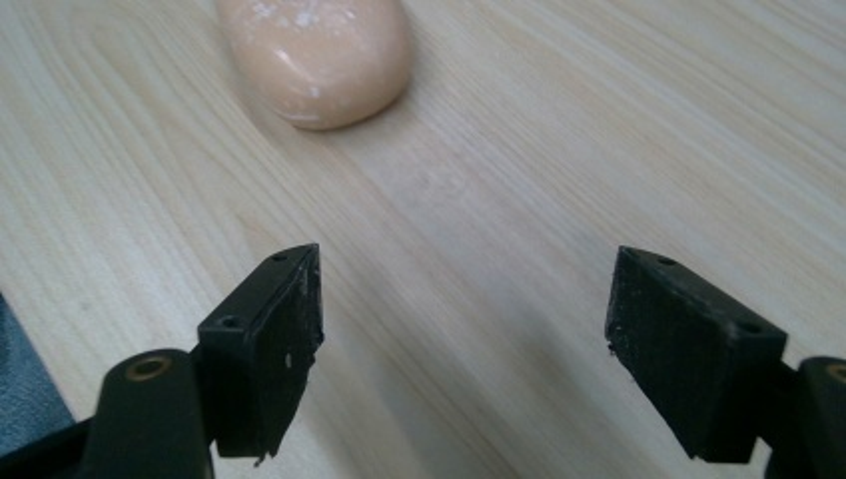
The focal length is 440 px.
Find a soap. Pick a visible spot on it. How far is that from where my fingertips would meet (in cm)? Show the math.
Where the fingertips would meet: at (456, 264), depth ≈ 11.2 cm
Soap: at (322, 50), depth ≈ 12.9 cm
Forward = object depth − fingertip depth = 12.9 − 11.2 = 1.7 cm
Right of the fingertips ≈ -3.9 cm
Down from the fingertips ≈ -6.3 cm
Total distance = √(forward² + right² + down²) = √(1.7² + (-3.9)² + (-6.3)²) = 7.6 cm
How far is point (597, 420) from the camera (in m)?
0.122
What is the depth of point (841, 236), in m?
0.140
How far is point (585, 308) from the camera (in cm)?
13.1
